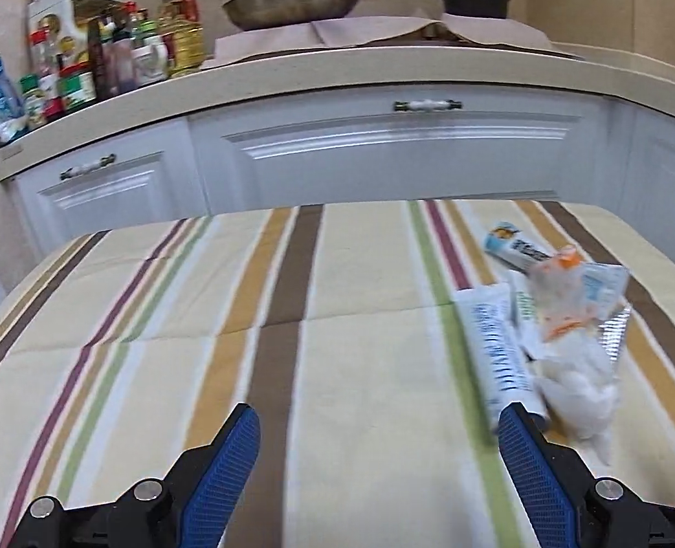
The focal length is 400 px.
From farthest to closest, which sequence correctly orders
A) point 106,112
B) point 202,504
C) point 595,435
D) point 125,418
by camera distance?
point 106,112
point 125,418
point 595,435
point 202,504

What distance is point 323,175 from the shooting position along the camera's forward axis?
658mm

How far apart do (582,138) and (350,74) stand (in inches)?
18.65

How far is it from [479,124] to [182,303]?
56.9cm

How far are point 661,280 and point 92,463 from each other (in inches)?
18.18

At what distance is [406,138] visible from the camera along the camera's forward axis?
0.641 m

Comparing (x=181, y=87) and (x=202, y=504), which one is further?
(x=181, y=87)

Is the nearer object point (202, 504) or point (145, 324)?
point (202, 504)

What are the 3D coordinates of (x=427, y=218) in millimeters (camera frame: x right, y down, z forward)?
(93, -59, 407)

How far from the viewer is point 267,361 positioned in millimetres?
250

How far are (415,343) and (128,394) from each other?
19.6 centimetres

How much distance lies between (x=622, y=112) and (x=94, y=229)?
1029mm

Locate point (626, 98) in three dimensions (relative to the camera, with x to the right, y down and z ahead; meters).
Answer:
(0.533, -0.356, 0.561)

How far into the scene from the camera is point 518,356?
0.639 ft

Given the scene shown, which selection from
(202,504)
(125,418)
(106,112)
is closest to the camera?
(202,504)

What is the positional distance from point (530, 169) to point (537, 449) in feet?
2.388

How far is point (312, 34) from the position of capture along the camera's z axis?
0.655 meters

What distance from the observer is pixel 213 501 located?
0.080m

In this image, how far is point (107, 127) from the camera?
1.810ft

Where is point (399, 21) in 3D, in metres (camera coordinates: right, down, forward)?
(0.097, -0.455, 0.605)

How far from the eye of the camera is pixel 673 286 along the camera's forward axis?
10.38 inches

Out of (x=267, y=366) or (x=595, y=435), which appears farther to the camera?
(x=267, y=366)

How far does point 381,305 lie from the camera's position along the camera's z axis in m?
0.287
